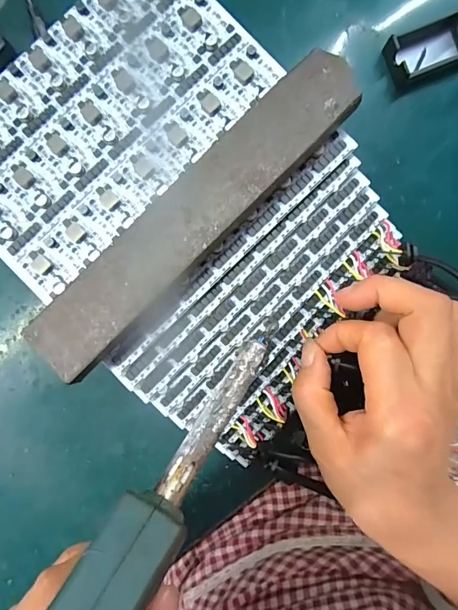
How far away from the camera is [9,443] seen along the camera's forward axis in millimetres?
271

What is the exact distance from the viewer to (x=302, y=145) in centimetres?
19.3

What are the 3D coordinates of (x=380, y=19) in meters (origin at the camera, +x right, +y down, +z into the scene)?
(0.103, -0.194, 0.274)

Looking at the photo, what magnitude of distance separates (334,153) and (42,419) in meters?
0.247

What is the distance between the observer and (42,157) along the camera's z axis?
0.213 metres

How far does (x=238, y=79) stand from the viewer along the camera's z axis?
0.703ft

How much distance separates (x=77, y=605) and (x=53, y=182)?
0.186 metres

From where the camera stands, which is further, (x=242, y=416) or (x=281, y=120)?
(x=242, y=416)

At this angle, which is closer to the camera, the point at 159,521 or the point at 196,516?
the point at 159,521

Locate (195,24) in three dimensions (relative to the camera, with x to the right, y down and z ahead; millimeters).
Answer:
(-18, -149, 215)

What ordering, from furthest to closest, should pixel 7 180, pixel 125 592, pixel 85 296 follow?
1. pixel 7 180
2. pixel 85 296
3. pixel 125 592

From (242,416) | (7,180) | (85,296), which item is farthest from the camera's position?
(242,416)

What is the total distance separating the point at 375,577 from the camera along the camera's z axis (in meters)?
0.296

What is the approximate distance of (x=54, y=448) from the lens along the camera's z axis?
0.893ft

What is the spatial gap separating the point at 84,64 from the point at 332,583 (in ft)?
1.237

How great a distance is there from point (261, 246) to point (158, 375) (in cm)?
9.0

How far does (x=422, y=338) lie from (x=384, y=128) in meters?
0.162

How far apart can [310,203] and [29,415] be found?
0.227 m

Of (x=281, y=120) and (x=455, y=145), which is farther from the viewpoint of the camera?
(x=455, y=145)

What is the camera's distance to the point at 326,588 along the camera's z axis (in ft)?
0.964

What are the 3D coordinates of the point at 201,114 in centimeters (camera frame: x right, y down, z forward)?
(-1.4, -10.1, 21.4)

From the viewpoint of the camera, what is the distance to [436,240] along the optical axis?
0.275 meters

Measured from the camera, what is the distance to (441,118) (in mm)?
275
